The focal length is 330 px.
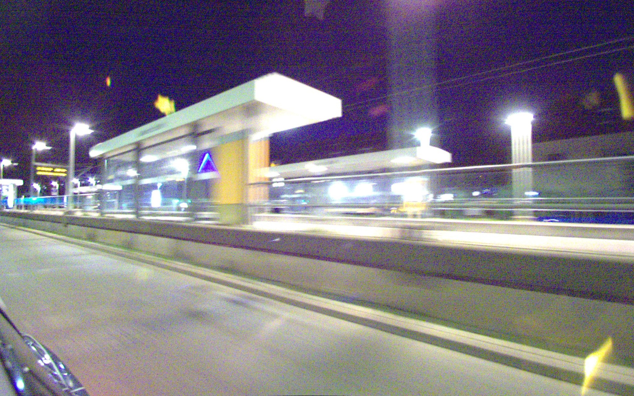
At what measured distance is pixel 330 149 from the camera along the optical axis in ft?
147

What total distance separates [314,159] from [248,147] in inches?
408

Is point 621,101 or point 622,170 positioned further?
point 621,101

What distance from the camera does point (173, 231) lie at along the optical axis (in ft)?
27.2

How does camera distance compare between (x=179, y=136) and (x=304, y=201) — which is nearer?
(x=304, y=201)

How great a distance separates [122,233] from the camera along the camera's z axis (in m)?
10.8

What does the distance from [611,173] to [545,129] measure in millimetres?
5104

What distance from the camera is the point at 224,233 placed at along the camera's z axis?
6.89 meters

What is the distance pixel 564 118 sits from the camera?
79.5ft

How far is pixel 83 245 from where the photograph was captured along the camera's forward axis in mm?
11516

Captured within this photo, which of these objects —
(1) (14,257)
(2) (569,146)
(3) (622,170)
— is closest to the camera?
(1) (14,257)

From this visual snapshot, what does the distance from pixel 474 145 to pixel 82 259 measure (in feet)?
166

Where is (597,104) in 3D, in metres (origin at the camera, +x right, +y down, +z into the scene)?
(19.31, -6.09, 22.32)

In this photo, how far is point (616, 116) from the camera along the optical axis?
21691 millimetres

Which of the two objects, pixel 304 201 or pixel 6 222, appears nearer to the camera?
pixel 304 201

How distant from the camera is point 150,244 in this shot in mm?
9398

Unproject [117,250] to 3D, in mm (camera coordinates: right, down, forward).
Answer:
(-5671, 1523, 9591)

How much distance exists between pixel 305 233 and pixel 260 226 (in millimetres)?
1295

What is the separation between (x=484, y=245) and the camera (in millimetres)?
3558

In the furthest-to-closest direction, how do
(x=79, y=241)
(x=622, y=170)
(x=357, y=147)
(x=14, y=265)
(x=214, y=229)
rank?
(x=357, y=147), (x=622, y=170), (x=79, y=241), (x=14, y=265), (x=214, y=229)

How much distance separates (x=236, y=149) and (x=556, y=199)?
5711 mm

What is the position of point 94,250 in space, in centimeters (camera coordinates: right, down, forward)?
(-687, 164, 1038)

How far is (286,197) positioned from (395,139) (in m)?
37.9
